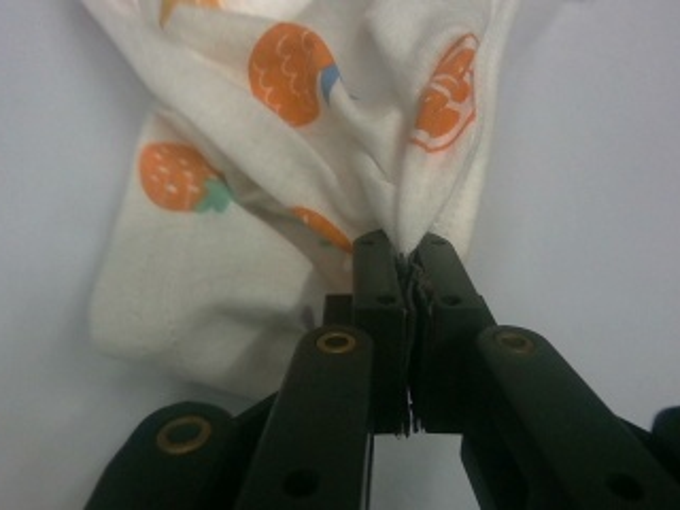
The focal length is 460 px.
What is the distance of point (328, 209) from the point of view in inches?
4.72

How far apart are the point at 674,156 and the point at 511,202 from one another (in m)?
0.068

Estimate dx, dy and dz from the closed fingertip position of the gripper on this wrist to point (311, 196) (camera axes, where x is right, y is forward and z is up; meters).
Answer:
(-0.021, 0.006, 0.023)

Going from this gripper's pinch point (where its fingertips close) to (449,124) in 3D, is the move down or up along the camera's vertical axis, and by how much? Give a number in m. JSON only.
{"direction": "up", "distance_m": 0.040}

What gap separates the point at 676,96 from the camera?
16.6cm

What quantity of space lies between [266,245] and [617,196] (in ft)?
0.382

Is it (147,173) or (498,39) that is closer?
(147,173)

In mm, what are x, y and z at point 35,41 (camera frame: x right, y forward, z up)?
(-92, 141, 64)

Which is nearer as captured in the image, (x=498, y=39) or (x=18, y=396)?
(x=18, y=396)

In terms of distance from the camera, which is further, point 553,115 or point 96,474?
point 553,115

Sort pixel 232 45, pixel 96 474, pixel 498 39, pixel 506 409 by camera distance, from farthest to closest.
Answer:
pixel 498 39 → pixel 232 45 → pixel 96 474 → pixel 506 409

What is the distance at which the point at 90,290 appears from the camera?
11.9cm

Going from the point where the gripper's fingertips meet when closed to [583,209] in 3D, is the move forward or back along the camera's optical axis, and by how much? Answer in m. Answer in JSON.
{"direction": "forward", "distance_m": 0.033}

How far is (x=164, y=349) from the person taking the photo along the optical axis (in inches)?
3.88

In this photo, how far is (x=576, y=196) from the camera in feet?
0.483

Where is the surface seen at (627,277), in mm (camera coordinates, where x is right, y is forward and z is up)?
(90, 140, -7)

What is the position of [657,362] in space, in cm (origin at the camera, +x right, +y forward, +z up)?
(9.4, 13.3, -3.2)

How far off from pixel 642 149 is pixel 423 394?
13.3cm

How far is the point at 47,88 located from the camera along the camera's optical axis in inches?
5.38

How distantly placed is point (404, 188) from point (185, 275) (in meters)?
0.054

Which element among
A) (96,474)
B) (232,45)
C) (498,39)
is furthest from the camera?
(498,39)

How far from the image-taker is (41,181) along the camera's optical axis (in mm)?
128

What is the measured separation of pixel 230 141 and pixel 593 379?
0.394 ft

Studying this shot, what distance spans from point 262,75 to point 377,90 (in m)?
0.032

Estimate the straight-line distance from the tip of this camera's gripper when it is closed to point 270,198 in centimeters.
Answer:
4.0

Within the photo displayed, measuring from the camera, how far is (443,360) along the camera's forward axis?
0.079 m

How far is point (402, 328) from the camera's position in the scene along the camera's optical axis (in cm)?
7.9
